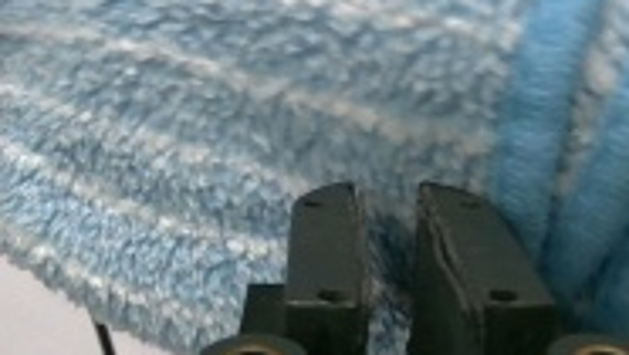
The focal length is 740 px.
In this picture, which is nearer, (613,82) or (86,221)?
(613,82)

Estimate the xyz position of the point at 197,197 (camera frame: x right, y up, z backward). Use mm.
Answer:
(-23, -4, -144)

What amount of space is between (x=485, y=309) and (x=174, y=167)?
8.8 centimetres

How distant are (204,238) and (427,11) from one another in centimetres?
6.1

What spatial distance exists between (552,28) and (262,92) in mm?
52

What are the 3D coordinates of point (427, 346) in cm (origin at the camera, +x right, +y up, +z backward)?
(1.4, -2.0, -8.7)

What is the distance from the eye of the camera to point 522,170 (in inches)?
4.34

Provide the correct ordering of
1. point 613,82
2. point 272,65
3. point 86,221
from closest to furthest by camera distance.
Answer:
point 613,82
point 272,65
point 86,221

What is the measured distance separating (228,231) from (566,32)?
0.071 meters

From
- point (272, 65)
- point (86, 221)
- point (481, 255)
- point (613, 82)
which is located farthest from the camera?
point (86, 221)

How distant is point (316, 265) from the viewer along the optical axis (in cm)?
8.4

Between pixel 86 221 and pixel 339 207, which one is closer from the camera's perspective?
pixel 339 207

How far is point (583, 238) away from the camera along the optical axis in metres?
0.111

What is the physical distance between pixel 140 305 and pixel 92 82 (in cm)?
4.6

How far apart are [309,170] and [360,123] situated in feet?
0.047

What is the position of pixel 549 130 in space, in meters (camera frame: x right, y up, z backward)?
(0.035, 0.007, -0.110)

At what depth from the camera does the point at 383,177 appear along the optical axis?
0.395 ft

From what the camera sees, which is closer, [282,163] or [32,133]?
[282,163]

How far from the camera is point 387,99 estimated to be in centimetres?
12.4

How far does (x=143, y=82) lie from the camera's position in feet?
0.475

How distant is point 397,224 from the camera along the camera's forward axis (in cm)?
11.8

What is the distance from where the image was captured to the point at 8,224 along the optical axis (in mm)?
160

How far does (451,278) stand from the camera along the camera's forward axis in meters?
0.079
